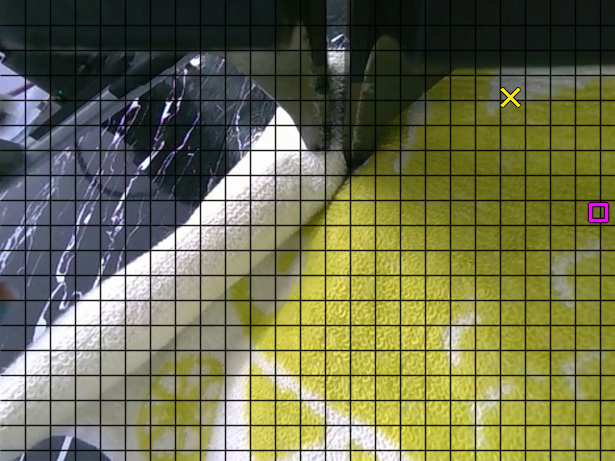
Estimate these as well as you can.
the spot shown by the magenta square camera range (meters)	0.084
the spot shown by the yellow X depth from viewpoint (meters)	0.106
